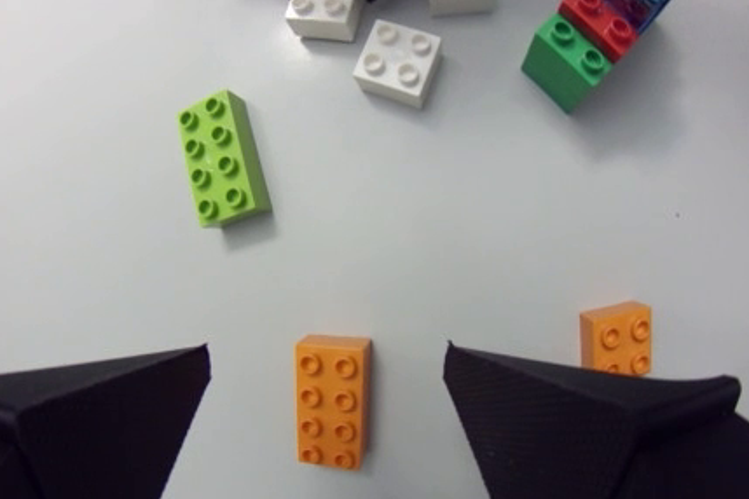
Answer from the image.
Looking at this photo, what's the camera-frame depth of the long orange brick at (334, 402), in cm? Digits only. 16.6
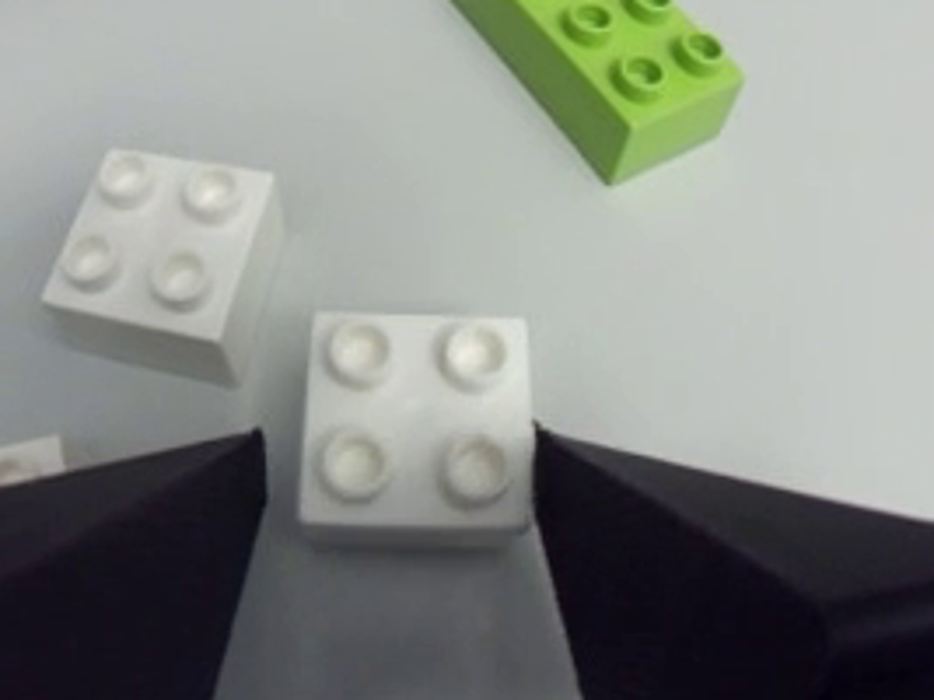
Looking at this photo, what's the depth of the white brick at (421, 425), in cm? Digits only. 10.7
